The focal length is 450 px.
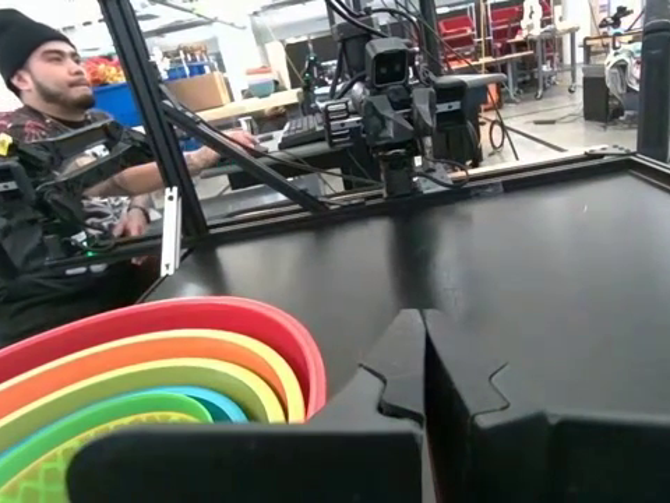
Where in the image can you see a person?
(60, 87)

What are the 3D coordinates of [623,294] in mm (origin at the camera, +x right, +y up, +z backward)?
(283, -42, -422)

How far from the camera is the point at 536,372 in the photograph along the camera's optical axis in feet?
1.157

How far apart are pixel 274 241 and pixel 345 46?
0.339m

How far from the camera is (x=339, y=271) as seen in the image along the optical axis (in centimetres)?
61.5

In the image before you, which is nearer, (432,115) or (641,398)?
(641,398)

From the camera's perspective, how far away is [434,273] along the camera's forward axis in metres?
0.551

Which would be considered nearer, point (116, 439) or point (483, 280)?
point (116, 439)

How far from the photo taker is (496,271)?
51.9cm

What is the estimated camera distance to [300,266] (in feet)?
2.183

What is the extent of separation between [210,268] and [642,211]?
0.636 metres

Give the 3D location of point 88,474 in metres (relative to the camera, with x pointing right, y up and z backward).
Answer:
(-0.019, -0.018, -0.037)

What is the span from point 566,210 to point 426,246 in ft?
0.722

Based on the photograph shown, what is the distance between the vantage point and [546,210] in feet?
2.152

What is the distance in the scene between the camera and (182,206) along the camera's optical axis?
78.3 cm

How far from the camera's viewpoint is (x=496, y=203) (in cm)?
73.1

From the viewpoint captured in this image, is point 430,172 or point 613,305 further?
point 430,172

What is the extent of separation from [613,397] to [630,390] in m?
0.015
